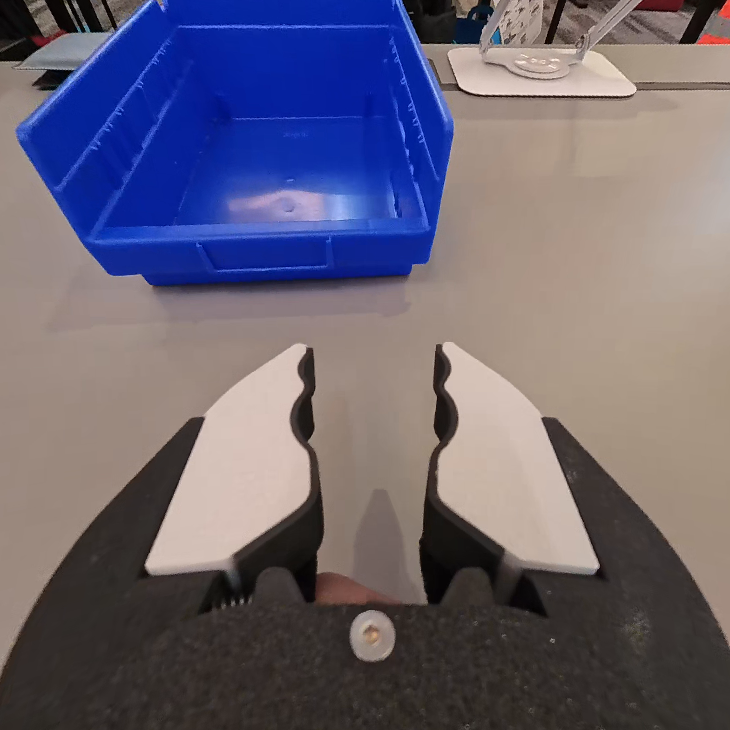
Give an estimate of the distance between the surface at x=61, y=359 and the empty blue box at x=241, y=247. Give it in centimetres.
about 13.0 centimetres
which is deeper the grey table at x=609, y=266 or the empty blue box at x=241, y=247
the grey table
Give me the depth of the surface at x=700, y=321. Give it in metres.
about 0.245 metres
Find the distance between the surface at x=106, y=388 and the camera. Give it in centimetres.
about 22.3 centimetres
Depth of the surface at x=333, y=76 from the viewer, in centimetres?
about 39.5 centimetres
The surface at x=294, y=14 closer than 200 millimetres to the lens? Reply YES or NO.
NO
